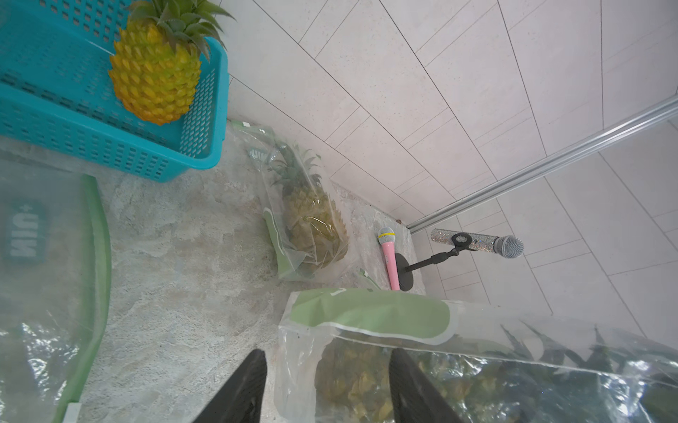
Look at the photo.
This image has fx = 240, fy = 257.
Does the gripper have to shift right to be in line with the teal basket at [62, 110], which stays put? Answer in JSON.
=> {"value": false}
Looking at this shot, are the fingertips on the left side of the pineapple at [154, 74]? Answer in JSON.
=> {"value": false}
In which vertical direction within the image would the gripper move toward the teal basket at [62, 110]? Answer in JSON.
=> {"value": "up"}
